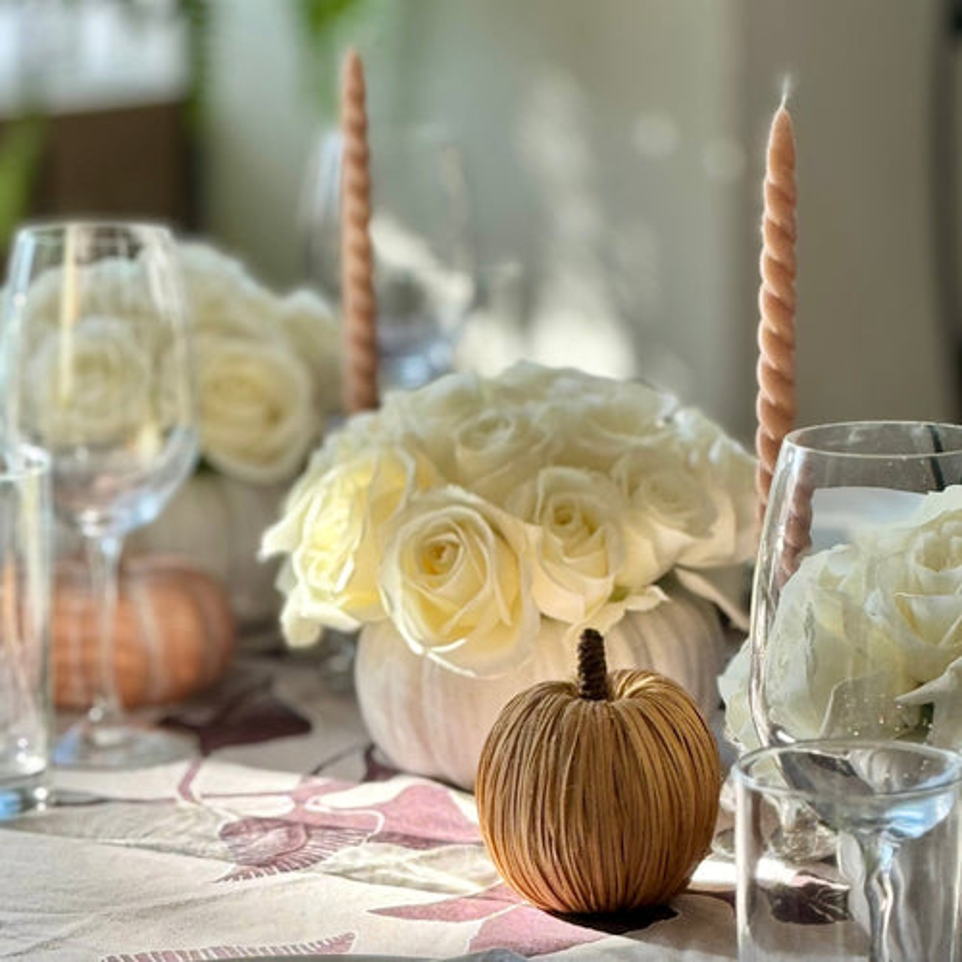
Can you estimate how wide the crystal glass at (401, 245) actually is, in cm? Looks like 9.9 centimetres.
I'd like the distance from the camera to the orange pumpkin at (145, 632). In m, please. Around 1.365 metres.
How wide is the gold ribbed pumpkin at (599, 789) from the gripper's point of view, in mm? Looks like 91 millimetres.
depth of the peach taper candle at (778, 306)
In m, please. Approximately 1.127 metres.
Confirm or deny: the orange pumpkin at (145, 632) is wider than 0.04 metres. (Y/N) Y.
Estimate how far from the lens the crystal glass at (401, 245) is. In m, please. It's roughly 1.672 metres from the lens.
